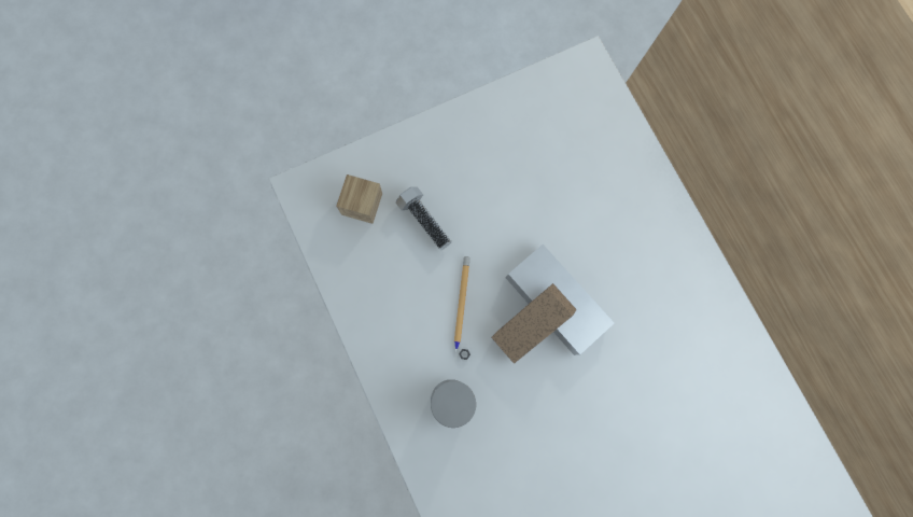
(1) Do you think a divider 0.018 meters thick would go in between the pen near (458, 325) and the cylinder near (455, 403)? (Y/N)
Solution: Y
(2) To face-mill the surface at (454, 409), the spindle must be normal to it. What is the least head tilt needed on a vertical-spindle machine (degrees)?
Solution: 0°
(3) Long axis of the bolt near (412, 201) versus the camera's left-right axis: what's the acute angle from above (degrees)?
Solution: 53°
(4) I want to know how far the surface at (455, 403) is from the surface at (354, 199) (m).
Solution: 0.278 meters
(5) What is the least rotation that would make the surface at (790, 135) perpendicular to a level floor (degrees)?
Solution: 0°
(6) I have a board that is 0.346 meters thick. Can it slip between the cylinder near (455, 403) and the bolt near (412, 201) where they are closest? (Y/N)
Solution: N
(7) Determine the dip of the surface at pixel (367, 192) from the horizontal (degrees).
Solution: 0°
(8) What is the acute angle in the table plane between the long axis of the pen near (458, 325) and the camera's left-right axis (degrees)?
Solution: 83°
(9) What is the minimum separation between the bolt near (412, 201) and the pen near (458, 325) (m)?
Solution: 0.025 meters
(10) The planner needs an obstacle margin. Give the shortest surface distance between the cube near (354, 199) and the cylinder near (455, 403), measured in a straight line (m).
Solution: 0.224 meters
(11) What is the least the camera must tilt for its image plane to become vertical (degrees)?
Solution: 79°
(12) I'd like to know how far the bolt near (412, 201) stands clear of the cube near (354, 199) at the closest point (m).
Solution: 0.022 meters
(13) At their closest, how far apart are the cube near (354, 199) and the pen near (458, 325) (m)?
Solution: 0.128 meters
